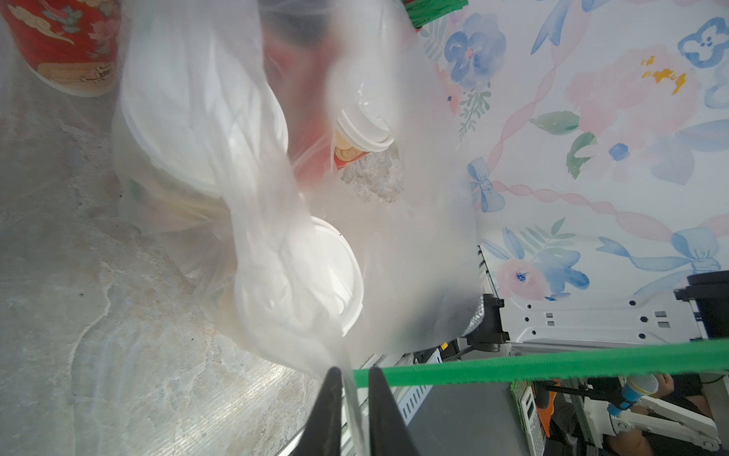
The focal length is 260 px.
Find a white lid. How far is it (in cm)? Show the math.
Position in the image: (363, 127)
Opposite edges: (350, 142), (378, 115)
Span in pixels = √((378 - 350)² + (142 - 115)²) = 39 px
Physical span ≈ 3.5 cm
Depth = focal length · physical span / span in pixels = 260 · 3.5 / 39 = 23.3 cm
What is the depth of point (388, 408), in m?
0.072
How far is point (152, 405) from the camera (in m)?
0.232
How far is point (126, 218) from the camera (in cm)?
24.6
